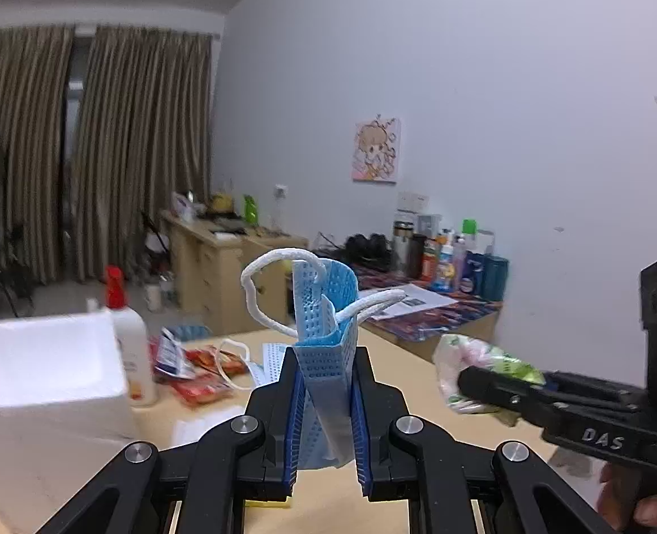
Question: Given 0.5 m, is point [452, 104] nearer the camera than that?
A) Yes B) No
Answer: B

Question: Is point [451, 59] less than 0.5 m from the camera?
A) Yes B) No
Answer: B

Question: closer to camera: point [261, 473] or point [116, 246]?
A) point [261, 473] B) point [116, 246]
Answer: A

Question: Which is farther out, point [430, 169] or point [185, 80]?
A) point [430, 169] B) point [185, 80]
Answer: B

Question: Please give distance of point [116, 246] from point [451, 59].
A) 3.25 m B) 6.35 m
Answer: A

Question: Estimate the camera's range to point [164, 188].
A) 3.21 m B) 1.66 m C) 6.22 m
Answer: A

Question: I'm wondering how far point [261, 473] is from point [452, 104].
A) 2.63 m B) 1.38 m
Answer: B

